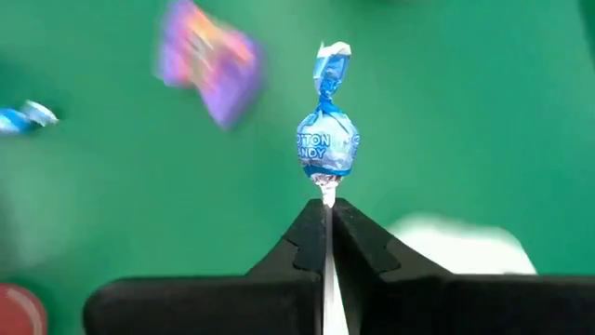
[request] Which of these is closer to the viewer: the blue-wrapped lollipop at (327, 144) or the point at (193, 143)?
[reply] the blue-wrapped lollipop at (327, 144)
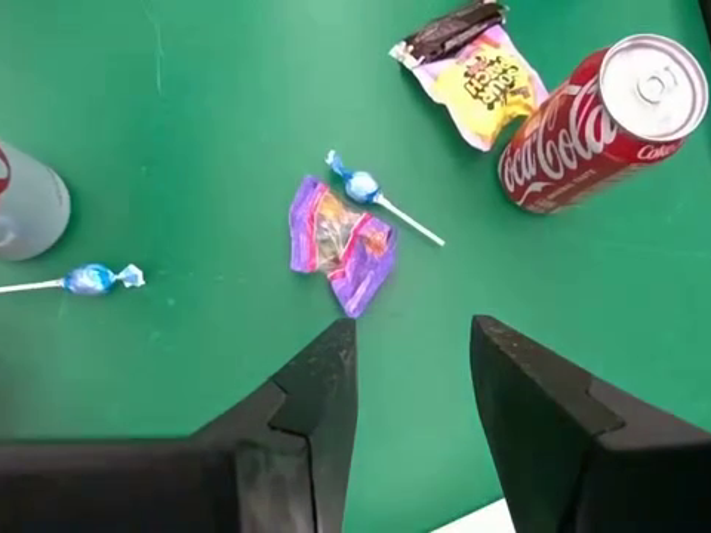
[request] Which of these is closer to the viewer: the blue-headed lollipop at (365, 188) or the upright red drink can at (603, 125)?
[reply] the upright red drink can
